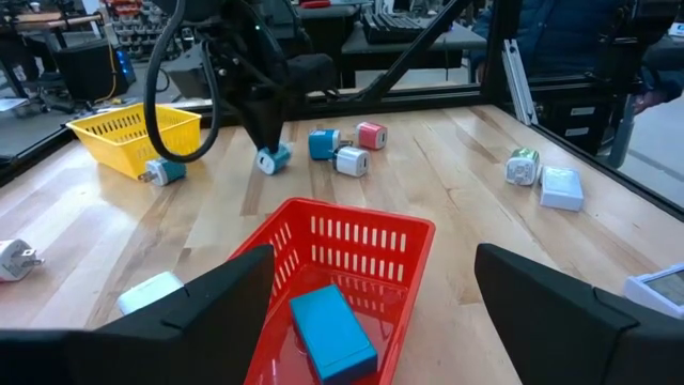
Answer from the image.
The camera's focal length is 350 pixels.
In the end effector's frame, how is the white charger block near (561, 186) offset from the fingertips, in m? Shift 0.204 metres right, 0.052 metres down and 0.227 metres forward.
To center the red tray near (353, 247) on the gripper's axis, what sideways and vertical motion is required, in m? To center the red tray near (353, 247) on the tool axis, the gripper moves 0.005 metres left and 0.070 metres down.
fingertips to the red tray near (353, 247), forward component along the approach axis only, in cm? It's 13.5 centimetres.
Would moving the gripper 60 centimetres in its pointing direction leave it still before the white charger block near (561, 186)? no
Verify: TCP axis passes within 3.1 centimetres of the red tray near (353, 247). no
